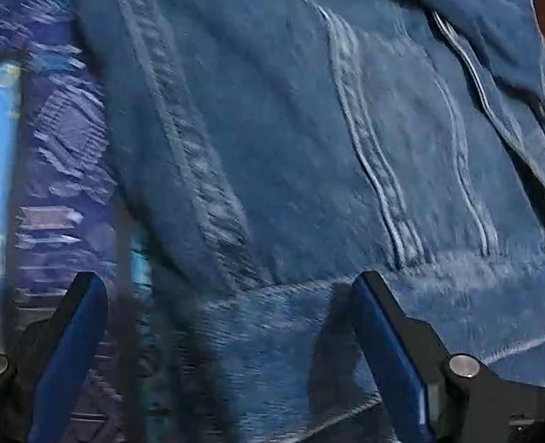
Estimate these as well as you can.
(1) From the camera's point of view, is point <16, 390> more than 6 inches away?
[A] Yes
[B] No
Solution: [B] No
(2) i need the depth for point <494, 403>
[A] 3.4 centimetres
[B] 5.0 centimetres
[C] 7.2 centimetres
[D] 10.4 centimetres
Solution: [C] 7.2 centimetres
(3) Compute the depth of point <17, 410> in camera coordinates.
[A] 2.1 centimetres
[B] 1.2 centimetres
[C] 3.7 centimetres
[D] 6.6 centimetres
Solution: [D] 6.6 centimetres
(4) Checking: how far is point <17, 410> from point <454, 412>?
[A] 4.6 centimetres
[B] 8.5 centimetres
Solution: [B] 8.5 centimetres
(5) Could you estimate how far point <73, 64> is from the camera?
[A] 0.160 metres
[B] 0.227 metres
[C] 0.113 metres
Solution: [A] 0.160 metres
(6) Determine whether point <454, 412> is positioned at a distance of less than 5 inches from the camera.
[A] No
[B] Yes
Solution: [B] Yes
